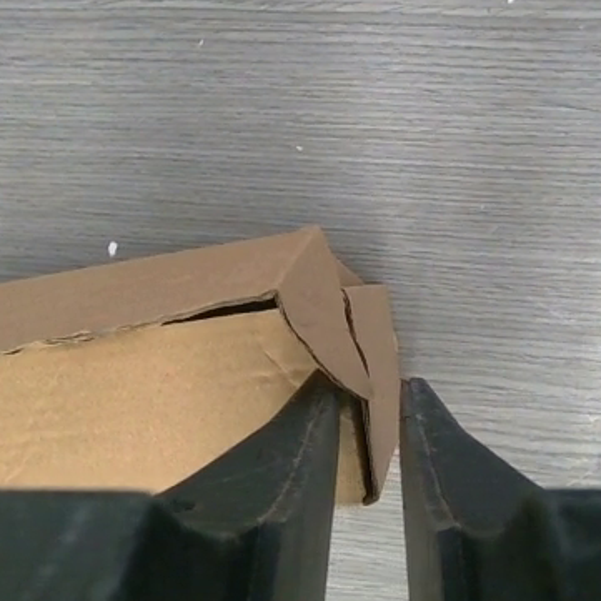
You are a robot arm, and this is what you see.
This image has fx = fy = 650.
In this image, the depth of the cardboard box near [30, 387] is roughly 0.16 m.
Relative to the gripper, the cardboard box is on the left.
